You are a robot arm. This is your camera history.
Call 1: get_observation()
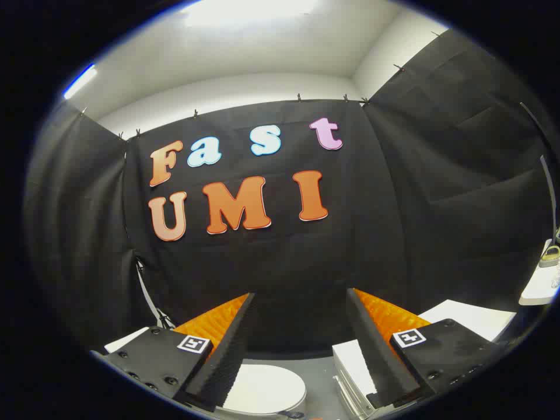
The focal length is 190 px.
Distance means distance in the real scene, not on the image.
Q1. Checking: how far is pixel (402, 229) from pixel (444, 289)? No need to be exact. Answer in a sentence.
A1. They're about 58 cm apart.

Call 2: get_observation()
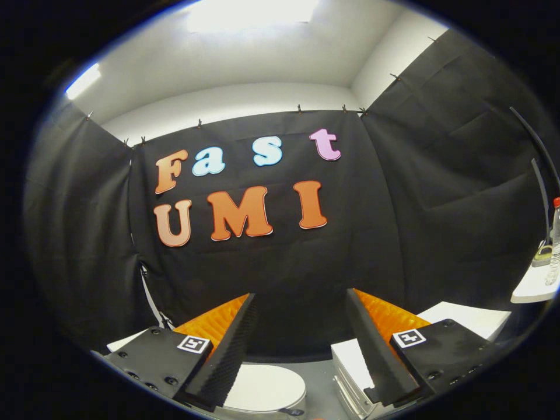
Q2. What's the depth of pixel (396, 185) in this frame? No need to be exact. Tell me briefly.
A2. Estimated at 110 cm.

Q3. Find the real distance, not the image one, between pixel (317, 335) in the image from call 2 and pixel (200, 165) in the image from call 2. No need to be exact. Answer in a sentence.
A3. My estimate is 168 cm.

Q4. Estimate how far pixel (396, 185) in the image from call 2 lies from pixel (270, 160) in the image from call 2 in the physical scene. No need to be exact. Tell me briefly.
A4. Looks like 90 cm.

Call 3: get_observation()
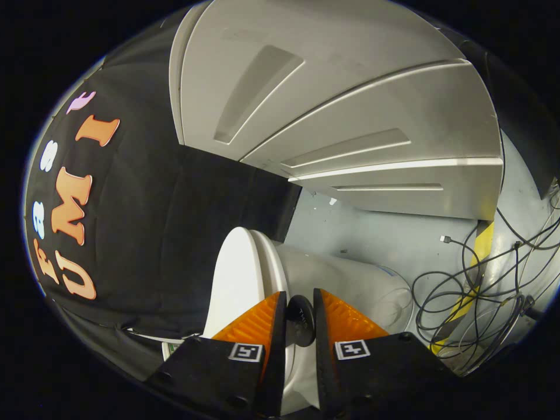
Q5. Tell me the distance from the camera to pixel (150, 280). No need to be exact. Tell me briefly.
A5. Approximately 82 cm.

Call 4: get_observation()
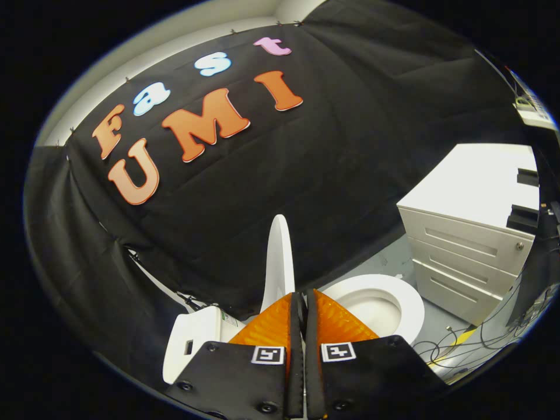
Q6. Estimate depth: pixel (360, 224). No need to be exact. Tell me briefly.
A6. 130 cm from the camera.

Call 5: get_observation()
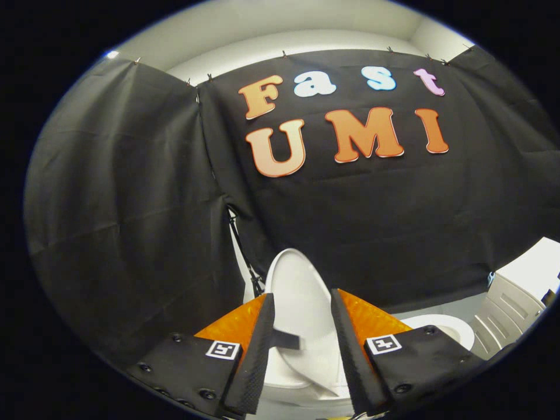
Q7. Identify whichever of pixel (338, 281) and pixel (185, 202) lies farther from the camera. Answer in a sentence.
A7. Pixel (338, 281) sits farther back.

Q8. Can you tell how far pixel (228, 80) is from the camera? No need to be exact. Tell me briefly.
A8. Estimated at 103 cm.

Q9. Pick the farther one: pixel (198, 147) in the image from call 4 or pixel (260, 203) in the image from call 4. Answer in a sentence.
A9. I think pixel (260, 203) in the image from call 4.

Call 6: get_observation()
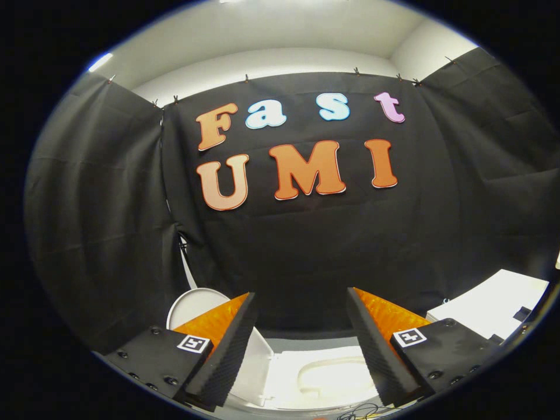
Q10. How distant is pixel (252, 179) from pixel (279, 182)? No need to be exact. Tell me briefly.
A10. About 16 cm, straight-line.

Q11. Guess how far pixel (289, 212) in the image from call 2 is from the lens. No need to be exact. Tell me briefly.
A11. Approximately 118 cm.

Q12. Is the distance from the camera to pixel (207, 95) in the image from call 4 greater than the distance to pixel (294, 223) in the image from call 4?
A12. no

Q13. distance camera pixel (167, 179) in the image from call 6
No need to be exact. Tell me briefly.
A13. About 113 cm.

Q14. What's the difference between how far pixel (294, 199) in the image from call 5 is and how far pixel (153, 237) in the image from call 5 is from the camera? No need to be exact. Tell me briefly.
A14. 41 cm more distance.

